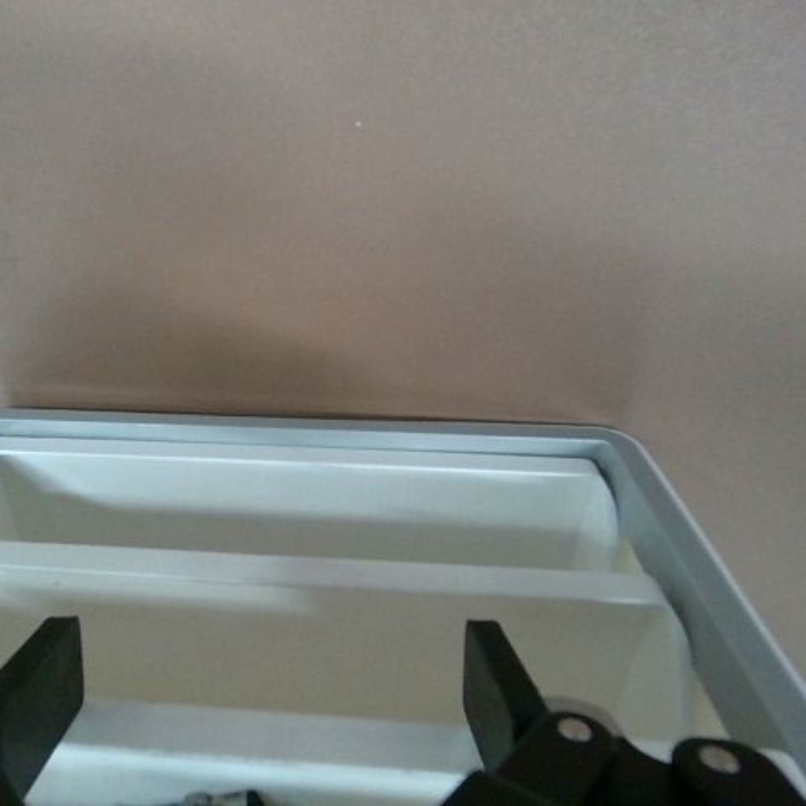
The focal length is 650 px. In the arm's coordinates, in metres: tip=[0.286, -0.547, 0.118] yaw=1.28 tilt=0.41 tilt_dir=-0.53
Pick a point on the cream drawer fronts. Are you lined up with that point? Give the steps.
Cream drawer fronts: pixel (274, 588)
Spot straight below the gripper: (273, 656)
Gap right in the image: about -0.005 m
Gap up in the image: about -0.011 m (measured parallel to the ground, though from here the point appears above the landing spot)
Image right, in the arm's axes = (cos(yaw), sin(yaw)) = (cos(1.28), sin(1.28)) = (0.287, 0.958)
Image up, in the arm's axes = (-sin(yaw), cos(yaw)) = (-0.958, 0.287)
Move = gap right * image right + gap up * image up = -0.005 * (0.287, 0.958) + (-0.011) * (-0.958, 0.287) = (0.009, -0.008) m
Goal = tip + move = (0.286, -0.547) + (0.009, -0.008) = (0.295, -0.555) m
Distance to move = sqrt(0.009^2 + (-0.008)^2) = 0.012 m
Lined up (within 0.02 m)? 0.012 < 0.02, so yes
